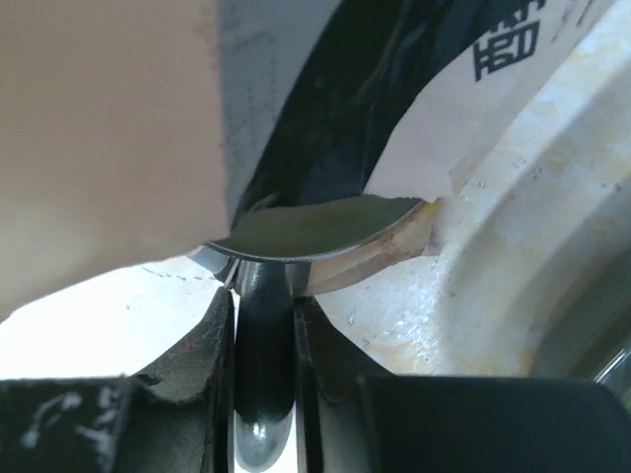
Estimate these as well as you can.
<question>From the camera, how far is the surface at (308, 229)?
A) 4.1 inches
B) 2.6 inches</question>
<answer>A)</answer>
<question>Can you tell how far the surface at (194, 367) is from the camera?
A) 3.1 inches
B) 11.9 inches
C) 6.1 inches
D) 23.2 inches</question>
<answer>A)</answer>
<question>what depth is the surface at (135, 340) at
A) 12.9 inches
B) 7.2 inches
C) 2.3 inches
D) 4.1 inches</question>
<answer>B)</answer>
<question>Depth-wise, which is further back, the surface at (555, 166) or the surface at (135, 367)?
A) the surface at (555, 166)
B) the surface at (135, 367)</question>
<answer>B)</answer>
